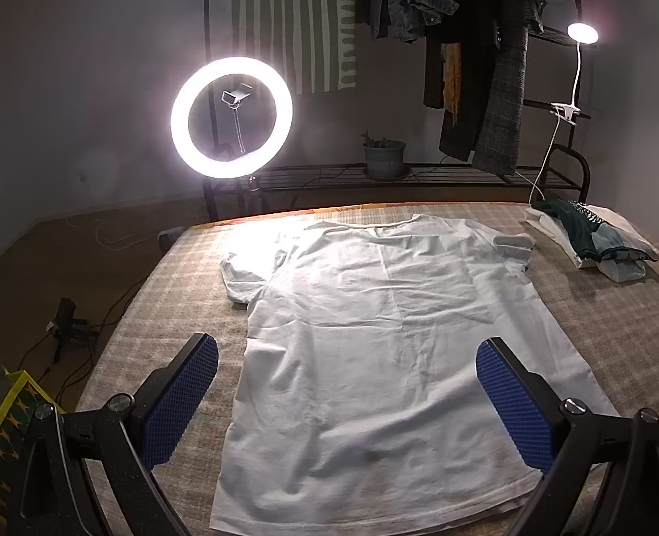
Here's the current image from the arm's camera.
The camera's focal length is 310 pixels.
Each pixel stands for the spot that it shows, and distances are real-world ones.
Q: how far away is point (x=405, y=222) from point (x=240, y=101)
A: 396 mm
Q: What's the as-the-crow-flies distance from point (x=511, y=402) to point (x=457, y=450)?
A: 202 mm
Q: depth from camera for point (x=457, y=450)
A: 229 mm
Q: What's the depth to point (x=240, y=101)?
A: 520 mm
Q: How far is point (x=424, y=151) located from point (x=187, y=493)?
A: 1605 mm
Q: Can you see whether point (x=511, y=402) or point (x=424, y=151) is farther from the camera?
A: point (x=424, y=151)
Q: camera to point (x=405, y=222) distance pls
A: 577 mm
